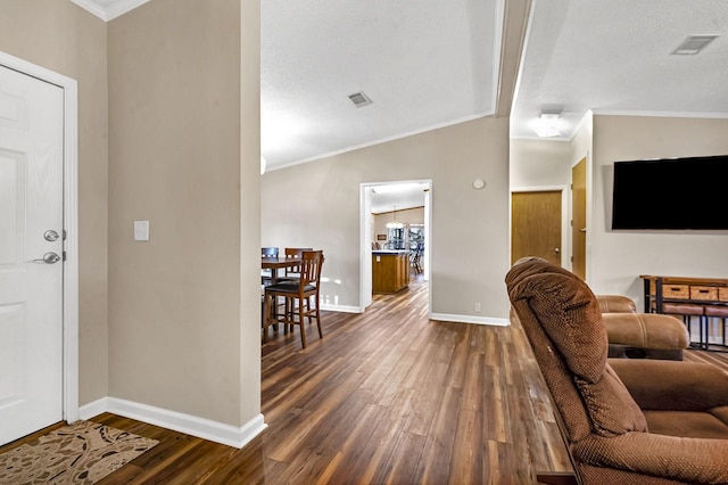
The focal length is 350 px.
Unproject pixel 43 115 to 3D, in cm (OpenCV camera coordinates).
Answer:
(-182, -72, 199)

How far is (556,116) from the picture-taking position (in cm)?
437

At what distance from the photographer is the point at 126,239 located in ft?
7.22

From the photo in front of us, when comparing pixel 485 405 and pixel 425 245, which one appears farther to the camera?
pixel 425 245

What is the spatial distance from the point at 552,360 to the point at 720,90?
405cm

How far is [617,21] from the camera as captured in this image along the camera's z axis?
98.9 inches

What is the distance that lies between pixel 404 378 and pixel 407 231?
11660 millimetres

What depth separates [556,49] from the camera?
2.94 m

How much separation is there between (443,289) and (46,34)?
14.7 feet

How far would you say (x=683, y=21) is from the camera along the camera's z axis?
246 centimetres

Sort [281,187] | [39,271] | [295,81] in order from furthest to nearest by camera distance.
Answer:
[281,187], [295,81], [39,271]

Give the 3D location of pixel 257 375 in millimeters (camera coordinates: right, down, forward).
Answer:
(-615, 766, 2020)

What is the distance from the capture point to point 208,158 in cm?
196

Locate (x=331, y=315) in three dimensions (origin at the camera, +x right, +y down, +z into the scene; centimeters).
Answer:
(-48, 108, 512)

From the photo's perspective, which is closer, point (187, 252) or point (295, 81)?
point (187, 252)

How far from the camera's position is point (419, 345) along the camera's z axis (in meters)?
3.71

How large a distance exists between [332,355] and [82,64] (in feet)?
9.44

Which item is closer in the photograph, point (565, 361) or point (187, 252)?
point (565, 361)

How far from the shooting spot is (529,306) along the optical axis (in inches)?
43.8

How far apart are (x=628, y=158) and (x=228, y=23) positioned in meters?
4.31

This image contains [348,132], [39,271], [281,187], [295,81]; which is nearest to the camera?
[39,271]

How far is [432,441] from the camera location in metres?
1.93

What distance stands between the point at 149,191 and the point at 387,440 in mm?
2018
